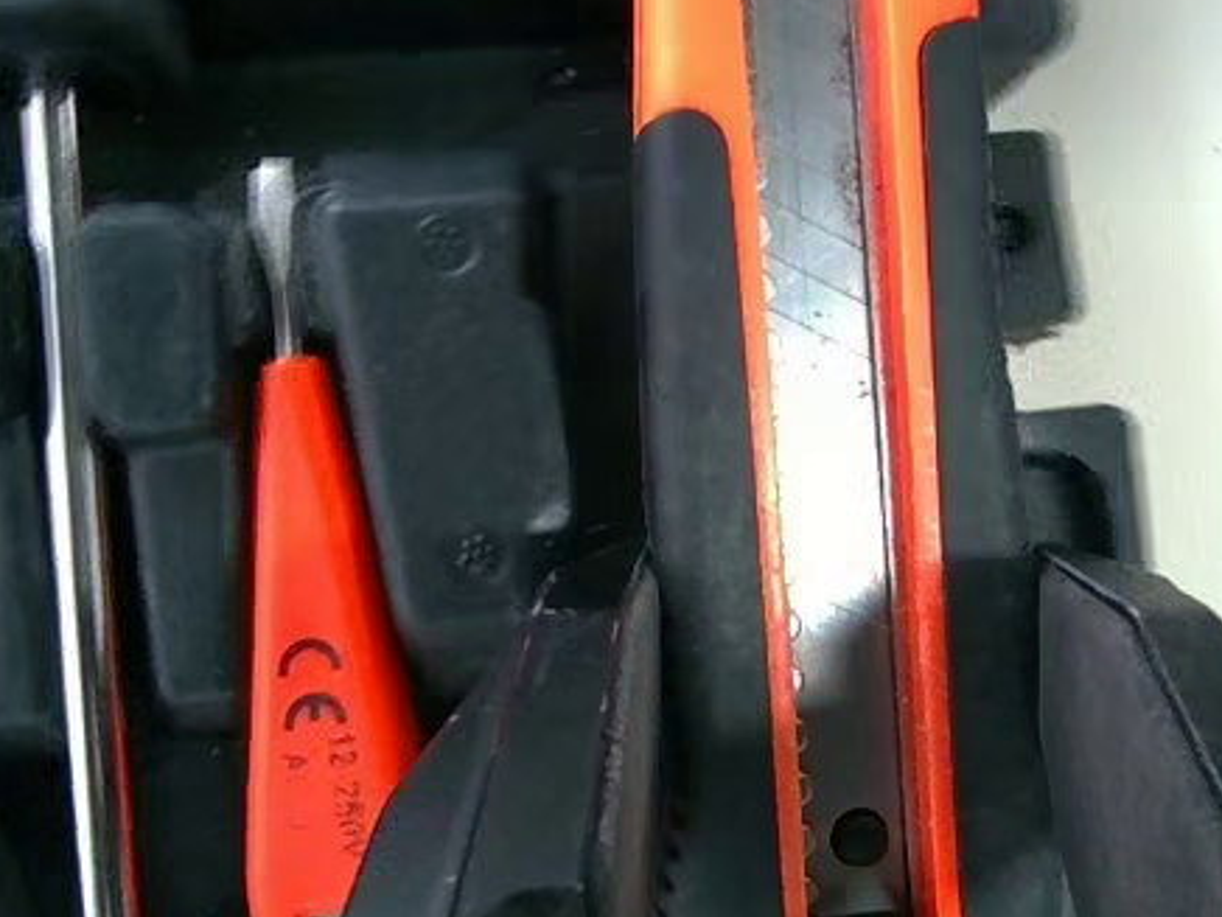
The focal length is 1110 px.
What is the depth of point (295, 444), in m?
0.09
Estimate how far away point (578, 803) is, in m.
0.07
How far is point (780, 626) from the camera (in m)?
0.09
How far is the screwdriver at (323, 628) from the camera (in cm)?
8.7
